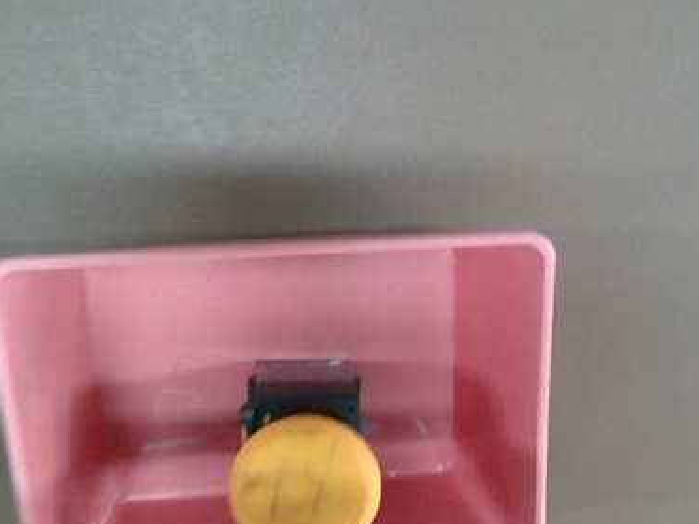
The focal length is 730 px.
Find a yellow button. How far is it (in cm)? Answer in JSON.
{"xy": [305, 476], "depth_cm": 18.4}
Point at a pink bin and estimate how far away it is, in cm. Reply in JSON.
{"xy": [124, 354], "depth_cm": 24.9}
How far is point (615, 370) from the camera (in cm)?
28.3
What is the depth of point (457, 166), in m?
0.254
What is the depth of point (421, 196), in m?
0.254
